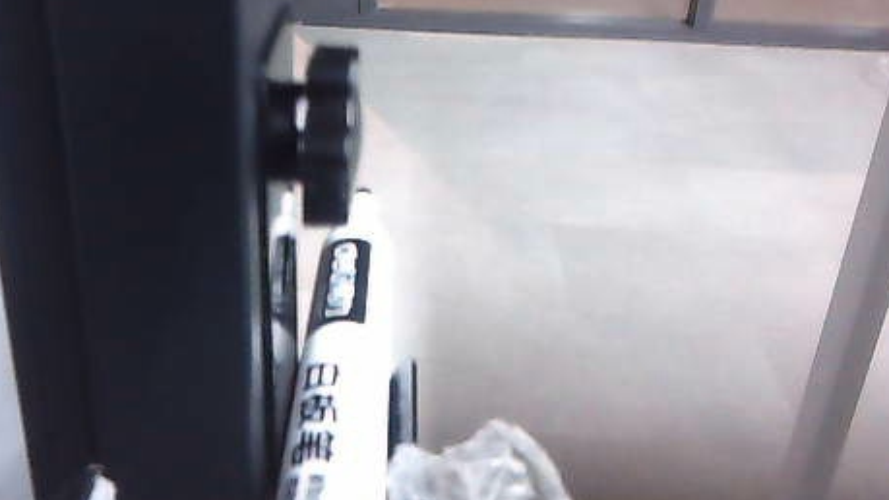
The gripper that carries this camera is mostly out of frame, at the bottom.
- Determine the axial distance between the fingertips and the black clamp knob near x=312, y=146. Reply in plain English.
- 0.021 m more.
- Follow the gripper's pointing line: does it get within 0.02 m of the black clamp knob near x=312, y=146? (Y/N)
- N.
